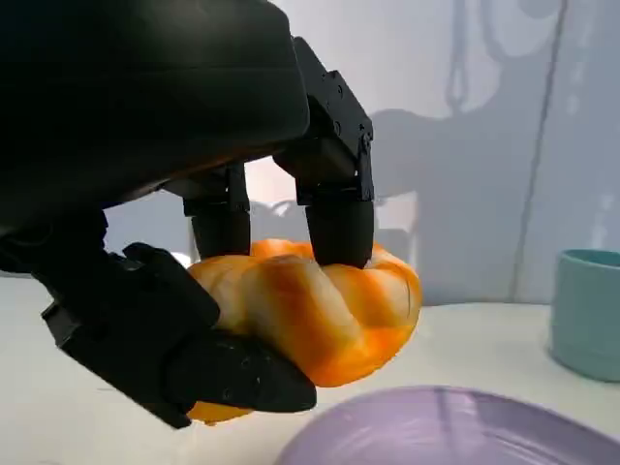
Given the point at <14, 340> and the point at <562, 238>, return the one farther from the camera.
point at <562, 238>
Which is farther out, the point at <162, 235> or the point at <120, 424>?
point at <162, 235>
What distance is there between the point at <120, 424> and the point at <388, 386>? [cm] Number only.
19.7
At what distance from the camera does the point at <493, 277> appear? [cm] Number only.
49.8
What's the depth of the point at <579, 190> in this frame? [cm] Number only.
46.4
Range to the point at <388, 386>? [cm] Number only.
30.8
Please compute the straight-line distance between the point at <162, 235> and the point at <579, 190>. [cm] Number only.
52.7
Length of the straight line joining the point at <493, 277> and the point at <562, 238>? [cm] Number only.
9.8
